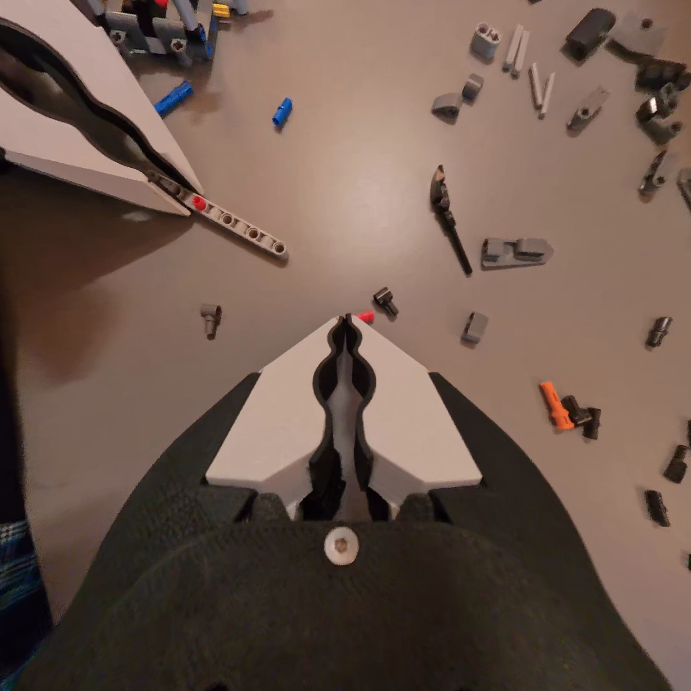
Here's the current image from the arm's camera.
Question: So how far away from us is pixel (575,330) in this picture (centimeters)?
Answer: roughly 15.6 centimeters

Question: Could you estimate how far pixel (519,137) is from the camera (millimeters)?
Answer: roughly 162 millimeters

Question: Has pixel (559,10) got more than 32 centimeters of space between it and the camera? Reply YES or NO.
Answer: NO

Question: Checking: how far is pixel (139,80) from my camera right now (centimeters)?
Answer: roughly 16.7 centimeters

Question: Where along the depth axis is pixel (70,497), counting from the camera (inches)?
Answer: roughly 6.0 inches

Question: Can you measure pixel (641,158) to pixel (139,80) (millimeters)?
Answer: roughly 287 millimeters

